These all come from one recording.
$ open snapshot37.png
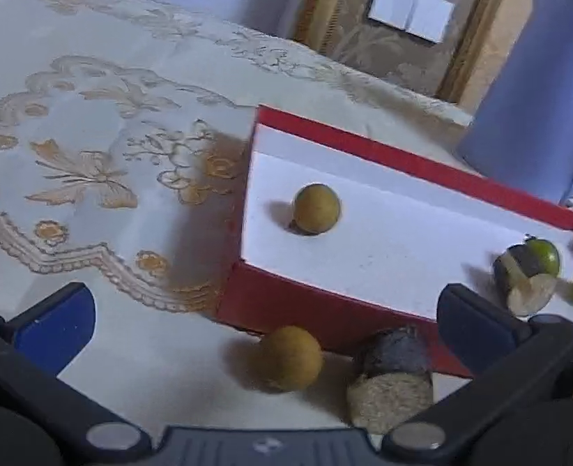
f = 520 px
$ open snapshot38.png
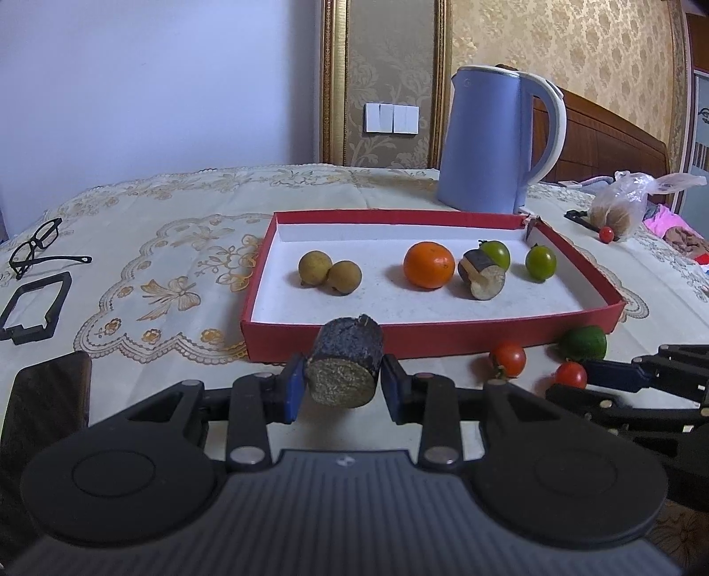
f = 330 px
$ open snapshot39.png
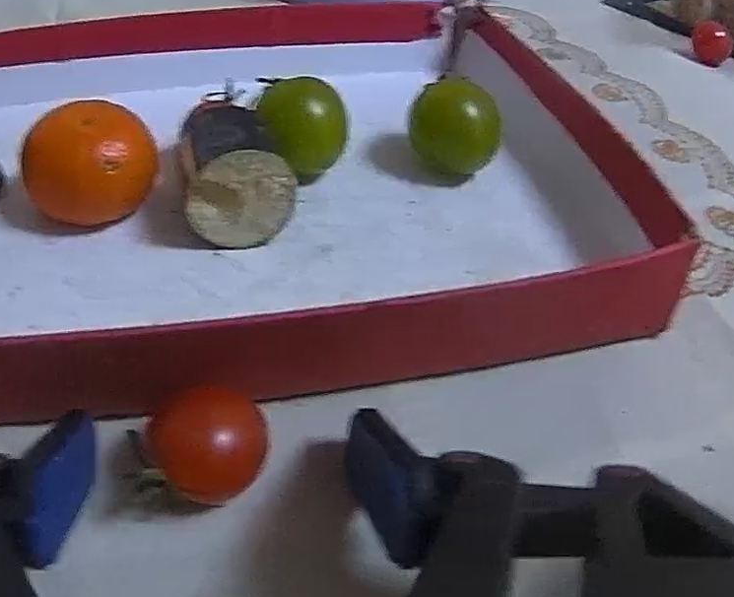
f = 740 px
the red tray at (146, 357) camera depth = 6.1 inches
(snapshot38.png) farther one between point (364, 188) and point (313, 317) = point (364, 188)
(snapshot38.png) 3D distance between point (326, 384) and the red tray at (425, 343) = 3.5 inches
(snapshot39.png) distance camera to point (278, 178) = 8.5 inches
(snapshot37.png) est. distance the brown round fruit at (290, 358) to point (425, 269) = 5.9 inches
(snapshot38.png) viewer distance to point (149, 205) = 18.8 inches
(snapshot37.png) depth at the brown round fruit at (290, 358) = 7.6 inches
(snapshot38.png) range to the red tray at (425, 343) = 8.0 inches
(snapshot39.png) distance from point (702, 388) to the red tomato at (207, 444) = 5.6 inches
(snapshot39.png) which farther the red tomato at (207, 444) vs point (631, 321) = point (631, 321)
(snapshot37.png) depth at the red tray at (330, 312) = 8.5 inches
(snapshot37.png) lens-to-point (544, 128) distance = 18.7 inches
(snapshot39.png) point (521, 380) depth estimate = 7.6 inches
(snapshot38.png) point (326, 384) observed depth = 5.3 inches
